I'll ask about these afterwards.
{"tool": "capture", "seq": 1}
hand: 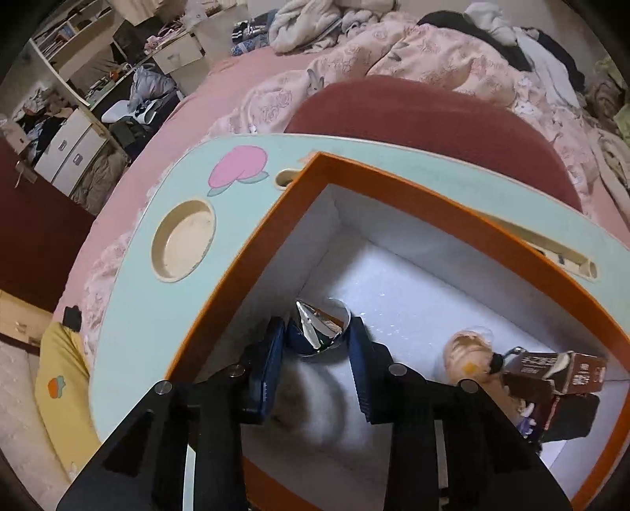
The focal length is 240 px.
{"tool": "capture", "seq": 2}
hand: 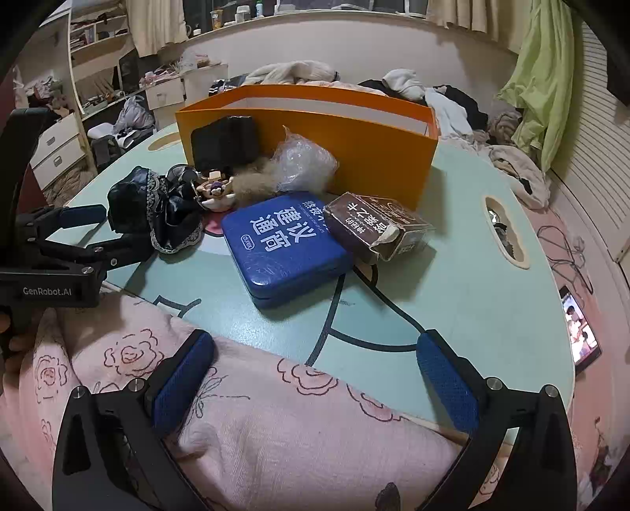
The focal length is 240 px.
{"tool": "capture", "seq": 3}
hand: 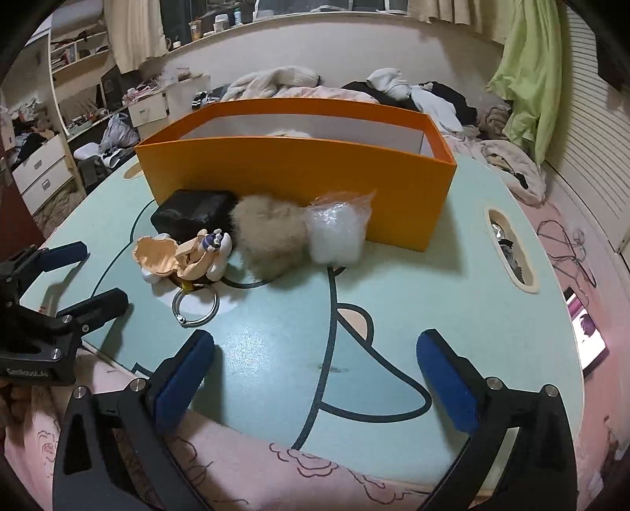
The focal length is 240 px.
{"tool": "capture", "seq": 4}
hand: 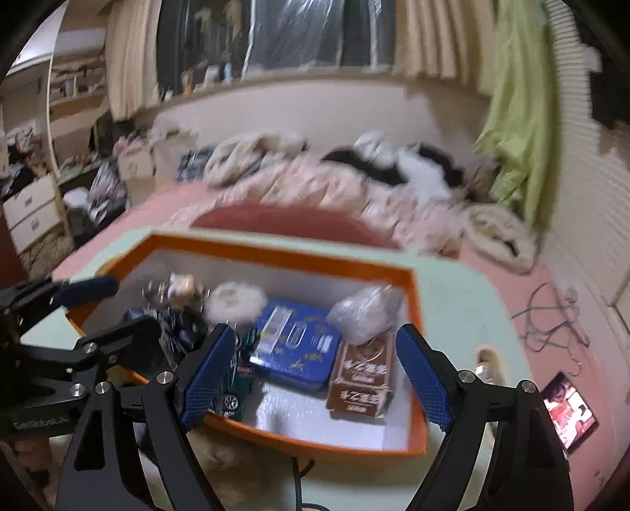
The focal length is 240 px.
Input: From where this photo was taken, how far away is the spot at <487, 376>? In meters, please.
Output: 0.154
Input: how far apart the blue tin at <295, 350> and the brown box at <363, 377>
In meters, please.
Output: 0.050
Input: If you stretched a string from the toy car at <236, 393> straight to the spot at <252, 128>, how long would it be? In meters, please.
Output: 1.399
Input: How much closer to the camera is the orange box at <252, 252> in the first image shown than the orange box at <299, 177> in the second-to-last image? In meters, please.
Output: 0.041
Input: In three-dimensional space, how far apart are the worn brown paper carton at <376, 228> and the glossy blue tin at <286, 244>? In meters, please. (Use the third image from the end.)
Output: 0.047
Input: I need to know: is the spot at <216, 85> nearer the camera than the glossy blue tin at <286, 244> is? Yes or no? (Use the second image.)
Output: no
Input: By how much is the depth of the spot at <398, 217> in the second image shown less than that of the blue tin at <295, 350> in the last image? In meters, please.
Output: 0.035
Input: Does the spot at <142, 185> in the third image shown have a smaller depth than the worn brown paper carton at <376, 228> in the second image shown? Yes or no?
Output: no
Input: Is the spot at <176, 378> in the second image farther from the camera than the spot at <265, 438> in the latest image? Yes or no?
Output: no
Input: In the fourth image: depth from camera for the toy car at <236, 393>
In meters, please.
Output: 0.135
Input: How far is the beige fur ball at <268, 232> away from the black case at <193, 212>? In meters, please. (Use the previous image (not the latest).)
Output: 0.057
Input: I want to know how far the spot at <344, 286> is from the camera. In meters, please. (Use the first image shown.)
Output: 0.138
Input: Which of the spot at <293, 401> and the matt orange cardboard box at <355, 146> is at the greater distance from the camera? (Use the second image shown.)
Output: matt orange cardboard box at <355, 146>
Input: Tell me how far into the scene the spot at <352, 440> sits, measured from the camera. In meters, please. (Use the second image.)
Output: 0.067
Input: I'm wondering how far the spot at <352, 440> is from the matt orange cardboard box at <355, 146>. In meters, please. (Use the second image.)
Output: 0.162
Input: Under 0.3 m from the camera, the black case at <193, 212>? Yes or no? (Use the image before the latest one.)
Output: yes
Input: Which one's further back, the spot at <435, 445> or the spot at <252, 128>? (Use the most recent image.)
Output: spot at <252, 128>
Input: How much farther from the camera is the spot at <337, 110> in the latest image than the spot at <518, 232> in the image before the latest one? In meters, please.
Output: 0.891
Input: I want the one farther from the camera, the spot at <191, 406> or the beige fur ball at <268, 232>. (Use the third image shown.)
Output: beige fur ball at <268, 232>
